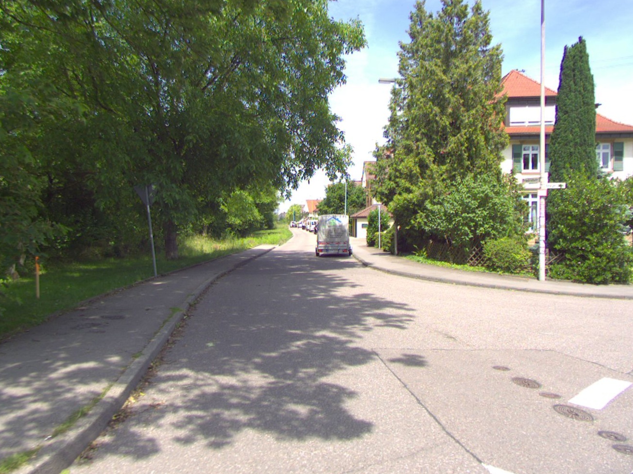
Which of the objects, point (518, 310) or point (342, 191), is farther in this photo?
point (342, 191)

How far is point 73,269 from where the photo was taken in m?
15.4

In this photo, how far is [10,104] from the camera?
14.2 ft

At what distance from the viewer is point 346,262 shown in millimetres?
20389

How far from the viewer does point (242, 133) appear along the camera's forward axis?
599 inches

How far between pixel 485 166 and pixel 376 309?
1321 centimetres

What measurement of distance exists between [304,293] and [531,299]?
5.39 metres

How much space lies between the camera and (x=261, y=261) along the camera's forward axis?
2164 cm

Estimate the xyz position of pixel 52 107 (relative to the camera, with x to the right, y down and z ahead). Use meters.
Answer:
(-2.73, -1.29, 4.70)

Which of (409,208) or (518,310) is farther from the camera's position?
(409,208)

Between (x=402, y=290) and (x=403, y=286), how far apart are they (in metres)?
0.76

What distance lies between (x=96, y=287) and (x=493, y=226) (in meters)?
12.6

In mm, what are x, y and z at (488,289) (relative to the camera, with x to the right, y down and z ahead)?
(4541, 1361, 13476)

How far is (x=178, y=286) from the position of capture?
1133 centimetres

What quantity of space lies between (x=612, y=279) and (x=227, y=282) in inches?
442

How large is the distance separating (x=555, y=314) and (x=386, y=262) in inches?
357

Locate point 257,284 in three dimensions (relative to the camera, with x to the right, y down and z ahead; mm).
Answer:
(-1618, 1251, 12973)

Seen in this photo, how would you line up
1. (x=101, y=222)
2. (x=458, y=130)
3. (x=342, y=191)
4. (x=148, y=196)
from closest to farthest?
(x=148, y=196) → (x=458, y=130) → (x=101, y=222) → (x=342, y=191)

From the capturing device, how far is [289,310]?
904 cm

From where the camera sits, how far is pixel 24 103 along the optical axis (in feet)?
14.9

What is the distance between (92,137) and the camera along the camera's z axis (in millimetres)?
13922

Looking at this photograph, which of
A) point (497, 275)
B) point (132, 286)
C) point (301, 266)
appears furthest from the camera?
point (301, 266)
